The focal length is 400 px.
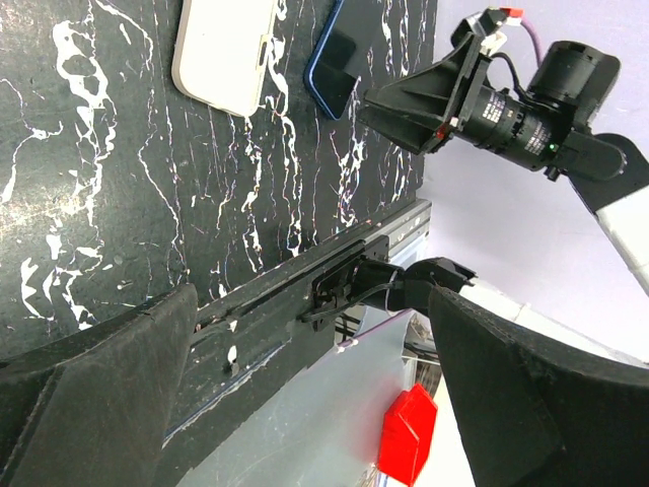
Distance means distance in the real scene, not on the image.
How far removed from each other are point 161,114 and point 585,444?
0.272 meters

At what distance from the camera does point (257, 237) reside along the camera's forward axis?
14.44 inches

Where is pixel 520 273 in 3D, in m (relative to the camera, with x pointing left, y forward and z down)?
(-0.361, 0.700, 0.047)

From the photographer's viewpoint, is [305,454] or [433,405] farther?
[433,405]

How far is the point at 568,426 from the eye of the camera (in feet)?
0.221

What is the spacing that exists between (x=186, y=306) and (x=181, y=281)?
17.3 cm

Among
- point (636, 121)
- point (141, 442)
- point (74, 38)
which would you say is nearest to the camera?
point (141, 442)

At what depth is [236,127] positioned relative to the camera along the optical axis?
0.317 metres

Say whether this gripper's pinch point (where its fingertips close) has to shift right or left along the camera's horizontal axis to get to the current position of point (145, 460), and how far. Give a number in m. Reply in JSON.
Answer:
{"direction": "left", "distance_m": 0.045}

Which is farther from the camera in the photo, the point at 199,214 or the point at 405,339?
the point at 405,339

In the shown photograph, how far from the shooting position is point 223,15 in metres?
0.279

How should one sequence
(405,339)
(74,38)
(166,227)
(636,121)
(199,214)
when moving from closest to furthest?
(74,38) < (166,227) < (199,214) < (636,121) < (405,339)

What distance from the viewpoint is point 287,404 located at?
0.475 metres

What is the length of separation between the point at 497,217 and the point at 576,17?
306 millimetres

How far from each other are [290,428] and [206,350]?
21.0 centimetres

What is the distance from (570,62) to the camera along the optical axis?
35.8 centimetres

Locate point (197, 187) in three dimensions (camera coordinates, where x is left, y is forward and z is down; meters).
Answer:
(0.090, 0.298, -0.045)

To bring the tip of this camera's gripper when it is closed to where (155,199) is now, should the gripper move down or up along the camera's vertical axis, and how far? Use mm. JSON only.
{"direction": "up", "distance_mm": 50}

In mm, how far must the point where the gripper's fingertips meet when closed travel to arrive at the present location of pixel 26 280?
169

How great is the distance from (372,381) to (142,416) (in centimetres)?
64.9

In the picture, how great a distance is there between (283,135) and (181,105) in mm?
115

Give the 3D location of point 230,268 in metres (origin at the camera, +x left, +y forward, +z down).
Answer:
(0.075, 0.346, 0.019)

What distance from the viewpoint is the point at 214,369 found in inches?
14.13

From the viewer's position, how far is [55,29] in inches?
7.90

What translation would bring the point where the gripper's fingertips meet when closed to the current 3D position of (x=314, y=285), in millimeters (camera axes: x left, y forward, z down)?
(1, 320, 27)

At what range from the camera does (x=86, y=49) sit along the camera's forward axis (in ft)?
0.705

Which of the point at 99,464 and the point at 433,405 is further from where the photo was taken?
the point at 433,405
